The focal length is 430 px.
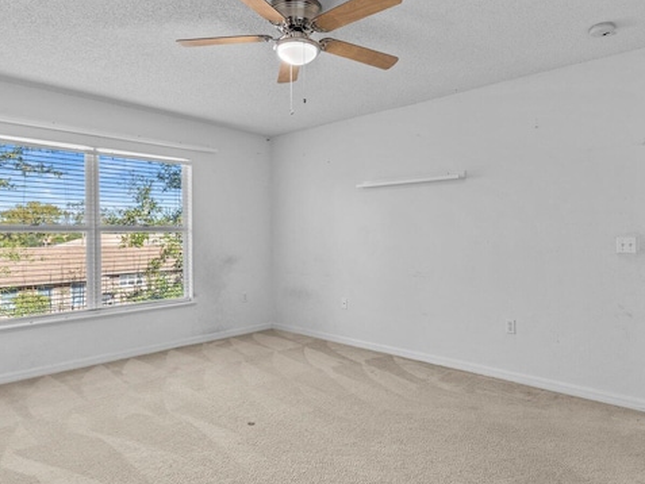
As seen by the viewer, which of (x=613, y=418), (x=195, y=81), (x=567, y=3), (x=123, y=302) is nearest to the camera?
(x=567, y=3)

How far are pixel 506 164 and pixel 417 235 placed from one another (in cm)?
108

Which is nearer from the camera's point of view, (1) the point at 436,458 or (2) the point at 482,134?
(1) the point at 436,458

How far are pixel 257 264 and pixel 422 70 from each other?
128 inches

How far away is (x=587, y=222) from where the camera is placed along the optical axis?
314 centimetres

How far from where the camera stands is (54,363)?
13.6 ft

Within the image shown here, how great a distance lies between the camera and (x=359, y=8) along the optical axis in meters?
2.01

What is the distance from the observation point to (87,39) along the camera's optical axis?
2.95 meters

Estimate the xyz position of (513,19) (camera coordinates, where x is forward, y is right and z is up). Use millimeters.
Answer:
(2537, 1162, 1353)

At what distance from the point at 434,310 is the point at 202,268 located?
8.82 ft

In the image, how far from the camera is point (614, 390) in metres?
3.02

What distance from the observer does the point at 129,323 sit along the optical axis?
4599 mm

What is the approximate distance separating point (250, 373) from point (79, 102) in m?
2.98

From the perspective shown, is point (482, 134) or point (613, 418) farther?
point (482, 134)

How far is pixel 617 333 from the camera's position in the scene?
3015mm

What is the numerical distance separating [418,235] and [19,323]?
3639 mm

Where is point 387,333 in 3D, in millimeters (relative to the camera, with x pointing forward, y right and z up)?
(4507, 686, -949)

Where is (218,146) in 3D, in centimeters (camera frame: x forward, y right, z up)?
(527, -123, 114)

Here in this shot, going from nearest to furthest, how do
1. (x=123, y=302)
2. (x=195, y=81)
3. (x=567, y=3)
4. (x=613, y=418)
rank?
(x=567, y=3), (x=613, y=418), (x=195, y=81), (x=123, y=302)

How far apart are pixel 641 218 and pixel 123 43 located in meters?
3.76

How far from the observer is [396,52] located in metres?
3.04

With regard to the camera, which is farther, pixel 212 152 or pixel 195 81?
pixel 212 152

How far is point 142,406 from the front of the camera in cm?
327
